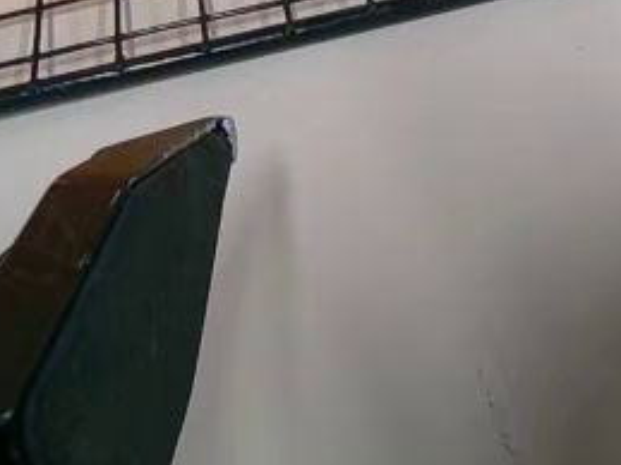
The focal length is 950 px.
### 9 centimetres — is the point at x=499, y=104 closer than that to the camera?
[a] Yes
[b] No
[b] No

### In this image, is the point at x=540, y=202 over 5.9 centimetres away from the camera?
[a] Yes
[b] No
[a] Yes

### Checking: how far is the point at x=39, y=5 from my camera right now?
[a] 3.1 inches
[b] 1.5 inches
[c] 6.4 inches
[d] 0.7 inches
[c] 6.4 inches

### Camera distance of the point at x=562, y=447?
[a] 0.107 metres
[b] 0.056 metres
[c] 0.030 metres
[a] 0.107 metres

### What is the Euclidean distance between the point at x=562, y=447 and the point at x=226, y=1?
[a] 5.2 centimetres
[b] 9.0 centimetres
[b] 9.0 centimetres

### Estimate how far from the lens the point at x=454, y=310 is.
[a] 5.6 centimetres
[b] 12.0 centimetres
[b] 12.0 centimetres

